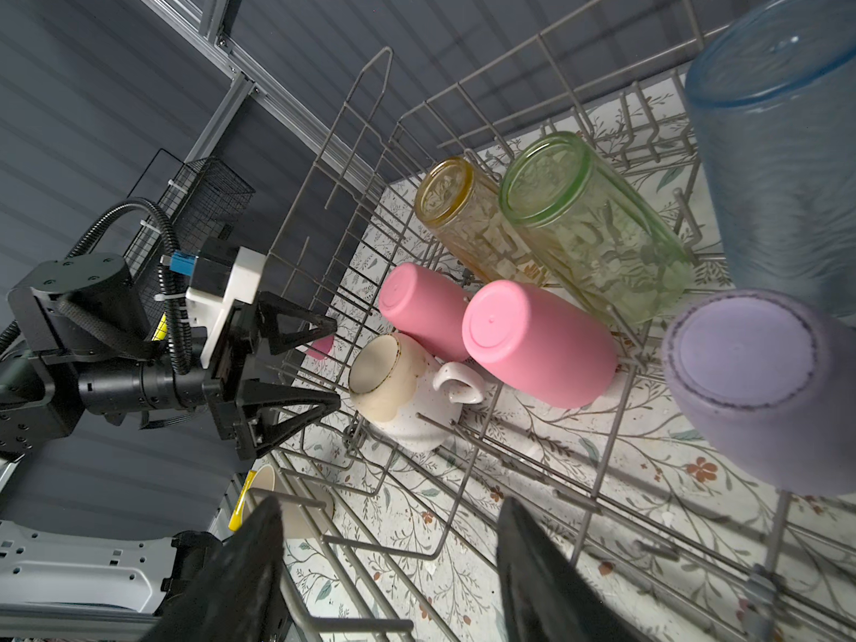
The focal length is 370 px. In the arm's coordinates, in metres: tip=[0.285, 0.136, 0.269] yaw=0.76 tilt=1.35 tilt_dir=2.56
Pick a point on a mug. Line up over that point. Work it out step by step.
Mug: at (403, 386)
Going straight down, the gripper lands at: (683, 617)
Gap right in the image ≈ -0.116 m
Gap up in the image ≈ 0.156 m
Image right, in the arm's axes = (cos(yaw), sin(yaw)) = (cos(0.76), sin(0.76)) = (0.725, 0.689)
Image up, in the arm's axes = (-sin(yaw), cos(yaw)) = (-0.689, 0.725)
Move = gap right × image right + gap up × image up = -0.116 × (0.725, 0.689) + 0.156 × (-0.689, 0.725) = (-0.192, 0.033) m
New position = tip + move = (0.285, 0.136) + (-0.192, 0.033) = (0.093, 0.169) m
Length of the move = √((-0.192)² + 0.033²) = 0.195 m
Lined up to begin with (within 0.02 m)? 0.195 ≥ 0.02, so no
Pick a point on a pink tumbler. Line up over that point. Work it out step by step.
Pink tumbler: at (545, 347)
Going straight down, the gripper lands at: (683, 617)
Gap right in the image ≈ 0.013 m, after correcting for the viewing angle (in raw pixels, the point is left of the landing spot)
Gap up in the image ≈ 0.121 m
Image right, in the arm's axes = (cos(yaw), sin(yaw)) = (cos(0.76), sin(0.76)) = (0.725, 0.689)
Image up, in the arm's axes = (-sin(yaw), cos(yaw)) = (-0.689, 0.725)
Move = gap right × image right + gap up × image up = 0.013 × (0.725, 0.689) + 0.121 × (-0.689, 0.725) = (-0.074, 0.097) m
New position = tip + move = (0.285, 0.136) + (-0.074, 0.097) = (0.211, 0.233) m
Length of the move = √((-0.074)² + 0.097²) = 0.122 m
Lined up to begin with (within 0.02 m)? 0.122 ≥ 0.02, so no
